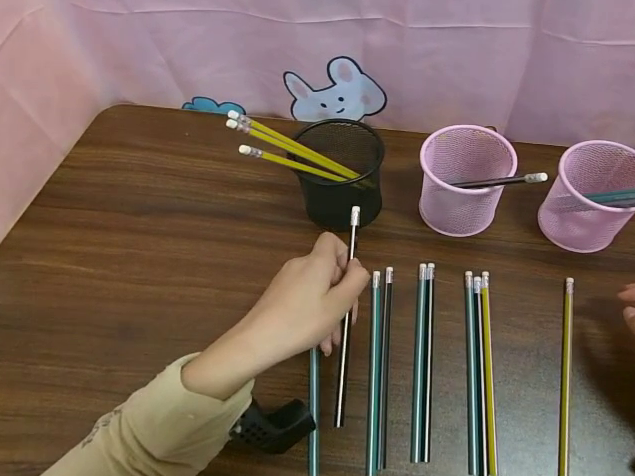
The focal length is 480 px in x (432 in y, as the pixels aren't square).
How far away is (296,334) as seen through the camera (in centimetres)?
33.2

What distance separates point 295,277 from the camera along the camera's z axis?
0.354 m

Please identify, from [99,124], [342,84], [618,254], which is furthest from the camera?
[99,124]

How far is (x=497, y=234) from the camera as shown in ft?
1.595

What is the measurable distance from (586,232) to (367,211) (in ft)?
0.762

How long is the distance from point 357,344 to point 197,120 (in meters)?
0.376

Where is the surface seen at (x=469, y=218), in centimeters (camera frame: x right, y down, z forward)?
(15.0, -2.1, 46.1)

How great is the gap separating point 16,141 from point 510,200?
514mm

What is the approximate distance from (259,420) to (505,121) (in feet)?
1.387

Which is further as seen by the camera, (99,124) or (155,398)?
(99,124)

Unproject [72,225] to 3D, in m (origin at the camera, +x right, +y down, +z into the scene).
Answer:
(-0.251, -0.018, 0.561)

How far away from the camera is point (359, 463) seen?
0.393 m

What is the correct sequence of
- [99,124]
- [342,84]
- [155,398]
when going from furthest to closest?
1. [99,124]
2. [342,84]
3. [155,398]

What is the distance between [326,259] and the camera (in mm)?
366

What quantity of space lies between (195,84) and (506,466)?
0.548m

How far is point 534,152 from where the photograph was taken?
1.802 feet

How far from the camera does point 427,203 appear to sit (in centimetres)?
48.1

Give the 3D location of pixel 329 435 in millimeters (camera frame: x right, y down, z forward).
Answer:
(12, 174, 409)

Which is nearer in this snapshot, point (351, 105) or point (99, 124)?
point (351, 105)

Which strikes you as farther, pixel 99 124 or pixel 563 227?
pixel 99 124

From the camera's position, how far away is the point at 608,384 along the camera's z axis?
1.304 ft

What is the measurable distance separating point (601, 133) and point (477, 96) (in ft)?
0.509

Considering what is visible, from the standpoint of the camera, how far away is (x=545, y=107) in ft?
1.592
